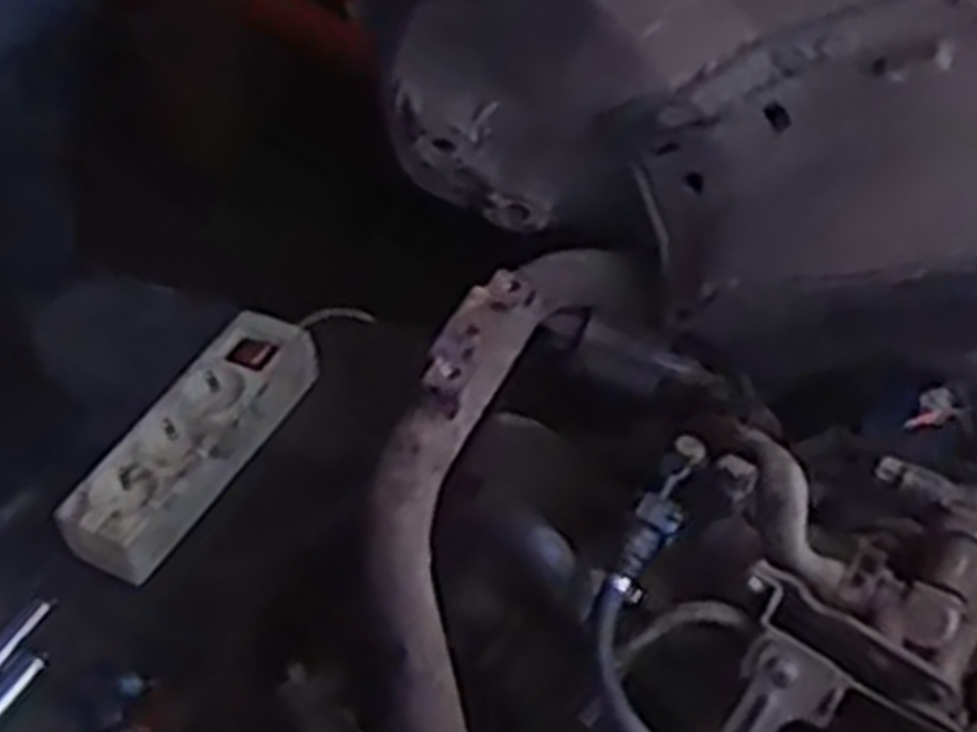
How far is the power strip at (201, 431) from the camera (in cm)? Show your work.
Opposite edges: (292, 323), (84, 562)
Actual size ≈ 18.8 cm
Size in pixels = sqrt((292 - 84)^2 + (562 - 323)^2) = 317 px
Focal length ≈ 1340 px
Distance = focal length * actual size / size in pixels = 1340 * 18.8 / 317 = 79.5 cm
